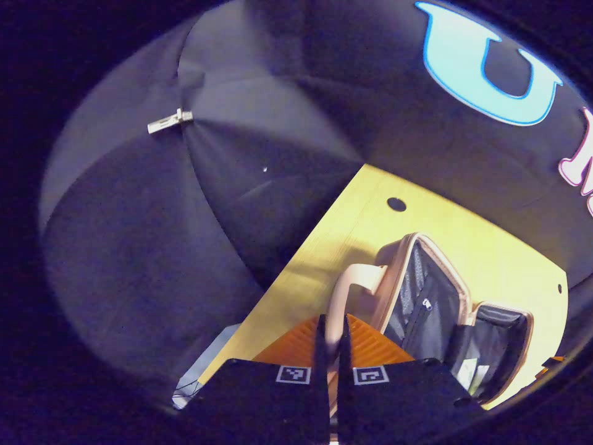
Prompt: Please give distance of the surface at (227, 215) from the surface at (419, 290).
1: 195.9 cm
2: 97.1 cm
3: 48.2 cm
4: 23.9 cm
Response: 3: 48.2 cm

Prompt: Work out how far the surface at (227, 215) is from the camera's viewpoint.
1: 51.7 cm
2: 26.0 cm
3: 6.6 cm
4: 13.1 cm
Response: 1: 51.7 cm

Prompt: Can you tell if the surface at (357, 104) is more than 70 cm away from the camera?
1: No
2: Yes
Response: 1: No

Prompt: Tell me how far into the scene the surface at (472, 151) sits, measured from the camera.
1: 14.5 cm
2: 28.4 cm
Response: 2: 28.4 cm

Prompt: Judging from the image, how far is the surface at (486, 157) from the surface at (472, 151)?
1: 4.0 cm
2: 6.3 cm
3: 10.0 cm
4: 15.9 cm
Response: 1: 4.0 cm

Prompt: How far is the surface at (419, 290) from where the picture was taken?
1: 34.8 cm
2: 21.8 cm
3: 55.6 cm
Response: 2: 21.8 cm

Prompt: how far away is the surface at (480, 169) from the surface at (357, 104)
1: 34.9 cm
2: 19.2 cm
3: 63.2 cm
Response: 1: 34.9 cm

